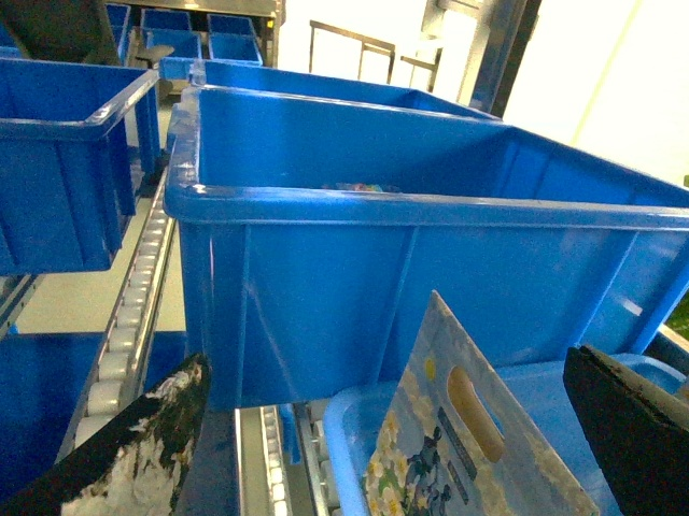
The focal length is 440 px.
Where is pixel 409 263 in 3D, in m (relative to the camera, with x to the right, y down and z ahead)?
(0.035, -0.003, 0.278)

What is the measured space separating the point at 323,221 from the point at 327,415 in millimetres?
147

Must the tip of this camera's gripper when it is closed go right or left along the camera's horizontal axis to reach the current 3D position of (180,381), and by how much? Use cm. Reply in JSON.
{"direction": "left", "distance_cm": 4.3}

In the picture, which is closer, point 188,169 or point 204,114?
point 188,169

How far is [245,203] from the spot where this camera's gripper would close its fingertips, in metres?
0.147

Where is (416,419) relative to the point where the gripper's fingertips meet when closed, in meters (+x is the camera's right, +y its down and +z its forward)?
(0.023, 0.057, 0.127)

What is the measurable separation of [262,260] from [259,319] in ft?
0.141

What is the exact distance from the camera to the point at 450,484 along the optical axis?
19.5 centimetres

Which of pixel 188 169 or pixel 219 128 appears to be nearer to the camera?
pixel 188 169

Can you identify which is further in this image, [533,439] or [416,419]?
[416,419]

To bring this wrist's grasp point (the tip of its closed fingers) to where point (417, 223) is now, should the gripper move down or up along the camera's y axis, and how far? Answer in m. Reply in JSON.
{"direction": "up", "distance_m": 0.049}

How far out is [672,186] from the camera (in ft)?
1.418

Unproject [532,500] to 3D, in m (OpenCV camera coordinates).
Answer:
(0.059, 0.078, 0.146)

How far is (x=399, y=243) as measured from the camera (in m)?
0.267

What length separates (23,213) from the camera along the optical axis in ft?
1.429

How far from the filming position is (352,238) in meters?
0.255

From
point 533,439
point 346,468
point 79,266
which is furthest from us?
point 79,266

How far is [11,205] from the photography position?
428 millimetres

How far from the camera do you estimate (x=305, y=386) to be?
1.029ft

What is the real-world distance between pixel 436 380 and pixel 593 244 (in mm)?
202

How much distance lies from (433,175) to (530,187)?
0.457 ft

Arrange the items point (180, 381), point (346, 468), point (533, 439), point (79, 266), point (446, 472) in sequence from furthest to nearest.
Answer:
point (79, 266) → point (346, 468) → point (446, 472) → point (533, 439) → point (180, 381)

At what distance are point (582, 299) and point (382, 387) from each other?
0.609ft

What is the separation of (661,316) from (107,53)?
1676 mm

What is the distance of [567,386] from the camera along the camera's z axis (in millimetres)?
103

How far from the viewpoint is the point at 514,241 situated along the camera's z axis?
30.0 centimetres

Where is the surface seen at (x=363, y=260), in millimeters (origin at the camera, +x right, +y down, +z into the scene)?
(5, -5, 267)
